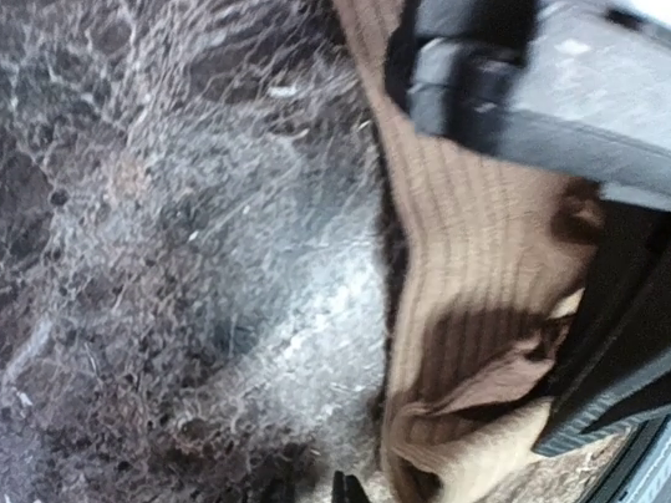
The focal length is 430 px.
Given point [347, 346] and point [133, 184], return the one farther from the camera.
point [347, 346]
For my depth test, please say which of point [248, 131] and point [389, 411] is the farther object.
point [389, 411]
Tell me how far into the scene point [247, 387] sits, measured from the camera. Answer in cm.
8.8
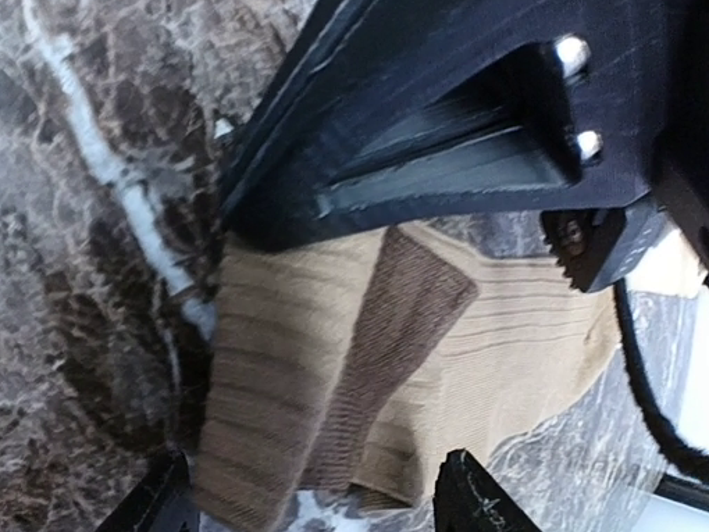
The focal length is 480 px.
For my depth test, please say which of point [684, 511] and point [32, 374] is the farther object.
point [684, 511]
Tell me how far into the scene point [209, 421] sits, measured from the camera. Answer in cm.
8.6
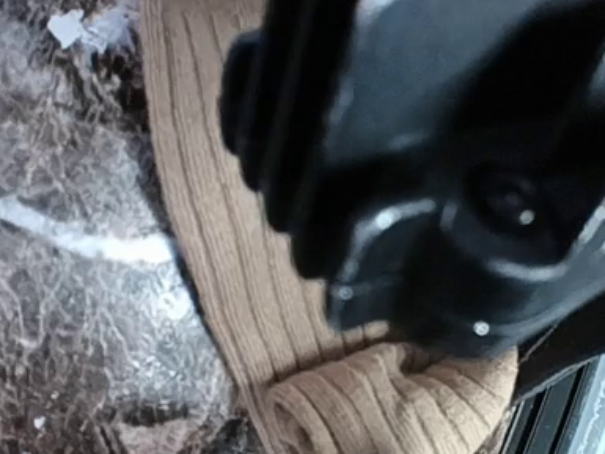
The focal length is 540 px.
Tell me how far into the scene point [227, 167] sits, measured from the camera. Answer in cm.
10.1
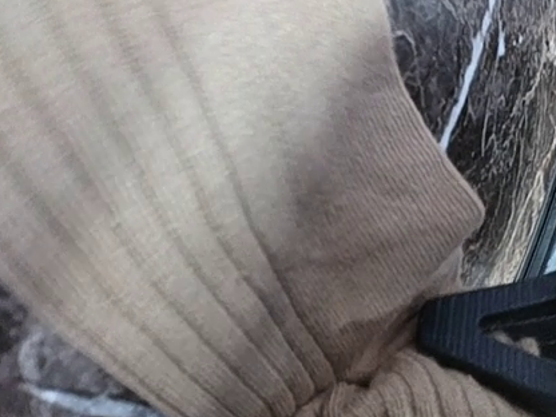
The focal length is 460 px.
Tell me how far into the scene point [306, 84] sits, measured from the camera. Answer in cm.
7.8
